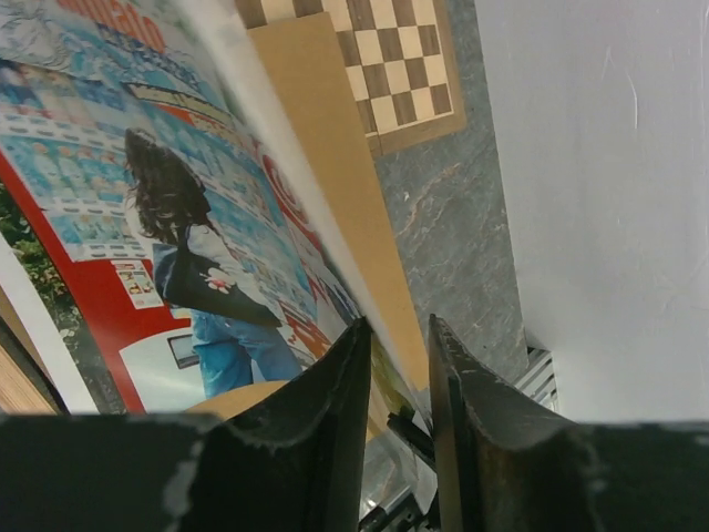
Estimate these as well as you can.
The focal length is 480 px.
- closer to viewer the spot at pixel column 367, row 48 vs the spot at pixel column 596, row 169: The spot at pixel column 367, row 48.
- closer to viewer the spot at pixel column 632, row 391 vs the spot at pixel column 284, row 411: The spot at pixel column 284, row 411.
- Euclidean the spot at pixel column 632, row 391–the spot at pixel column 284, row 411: 74.4 cm.
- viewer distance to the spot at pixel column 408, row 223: 53.7 cm.
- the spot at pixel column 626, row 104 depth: 53.2 cm.
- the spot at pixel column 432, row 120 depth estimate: 51.6 cm.
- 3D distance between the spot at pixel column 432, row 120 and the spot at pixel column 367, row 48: 10.7 cm.
